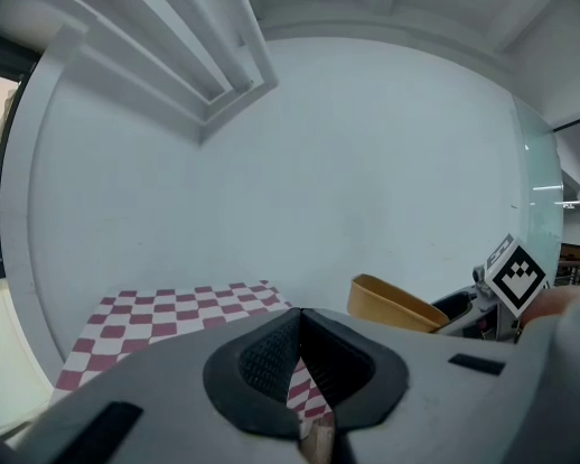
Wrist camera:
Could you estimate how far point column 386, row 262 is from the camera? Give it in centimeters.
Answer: 85.9
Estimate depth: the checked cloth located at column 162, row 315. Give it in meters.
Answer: 0.509
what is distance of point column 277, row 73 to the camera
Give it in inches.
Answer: 34.6
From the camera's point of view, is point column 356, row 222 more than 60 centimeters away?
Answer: Yep.
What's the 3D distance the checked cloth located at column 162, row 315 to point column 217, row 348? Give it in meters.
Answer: 0.672
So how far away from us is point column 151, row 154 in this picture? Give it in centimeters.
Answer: 70.7
